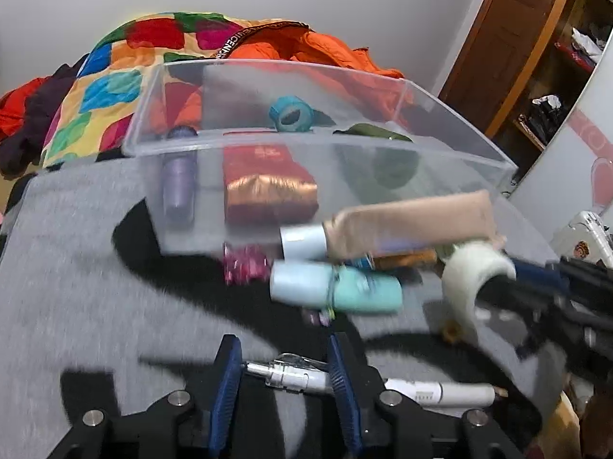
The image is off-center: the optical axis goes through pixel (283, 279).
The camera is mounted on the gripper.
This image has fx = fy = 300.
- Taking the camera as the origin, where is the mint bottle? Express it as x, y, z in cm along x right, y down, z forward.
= 2.4, 1.0, 14.6
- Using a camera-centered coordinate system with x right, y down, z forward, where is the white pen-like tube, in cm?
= 6.6, 5.9, 11.9
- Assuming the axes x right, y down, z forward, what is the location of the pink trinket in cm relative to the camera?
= -2.2, -0.1, 15.3
